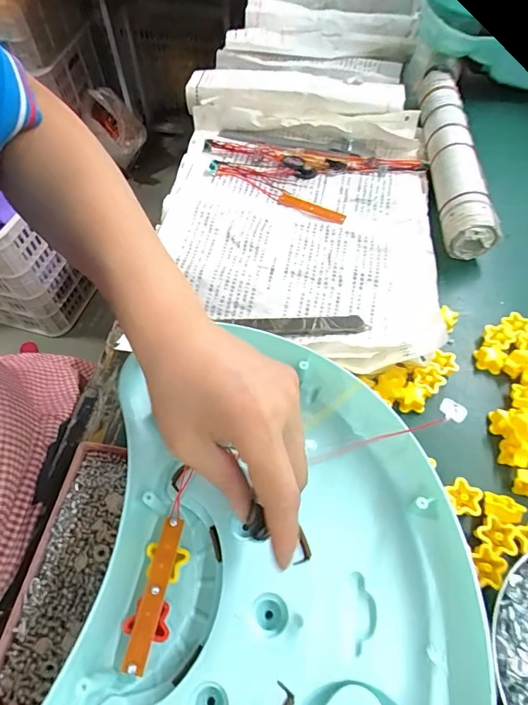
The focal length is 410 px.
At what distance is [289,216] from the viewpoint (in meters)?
0.448

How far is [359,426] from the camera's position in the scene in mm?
271

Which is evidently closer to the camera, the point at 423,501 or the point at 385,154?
the point at 423,501

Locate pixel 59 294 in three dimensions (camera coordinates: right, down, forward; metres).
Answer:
(-0.583, -0.164, 1.159)

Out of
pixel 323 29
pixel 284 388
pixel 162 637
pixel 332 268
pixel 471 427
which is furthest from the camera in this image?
pixel 323 29

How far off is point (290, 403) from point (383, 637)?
147 mm

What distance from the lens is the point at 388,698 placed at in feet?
0.686

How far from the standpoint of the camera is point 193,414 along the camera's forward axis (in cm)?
19.5

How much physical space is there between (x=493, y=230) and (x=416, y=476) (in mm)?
281

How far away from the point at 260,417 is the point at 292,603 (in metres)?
0.125

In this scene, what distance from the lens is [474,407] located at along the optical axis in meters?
0.349

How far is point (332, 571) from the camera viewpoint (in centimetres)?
24.4

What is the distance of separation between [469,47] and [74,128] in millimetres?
532

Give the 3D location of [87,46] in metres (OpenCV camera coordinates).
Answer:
(-0.635, -1.099, 1.459)

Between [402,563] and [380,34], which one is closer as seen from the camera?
[402,563]

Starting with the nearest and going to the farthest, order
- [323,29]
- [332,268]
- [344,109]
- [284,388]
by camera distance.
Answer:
[284,388]
[332,268]
[344,109]
[323,29]

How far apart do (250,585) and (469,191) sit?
1.383 ft

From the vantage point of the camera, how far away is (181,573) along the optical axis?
0.252 metres

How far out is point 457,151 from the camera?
46.6 cm

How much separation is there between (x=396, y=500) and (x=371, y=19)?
0.774m

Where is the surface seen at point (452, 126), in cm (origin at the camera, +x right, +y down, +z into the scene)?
(22.8, -27.3, 49.1)

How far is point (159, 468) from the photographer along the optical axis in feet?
0.883

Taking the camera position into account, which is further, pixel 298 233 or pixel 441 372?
pixel 298 233
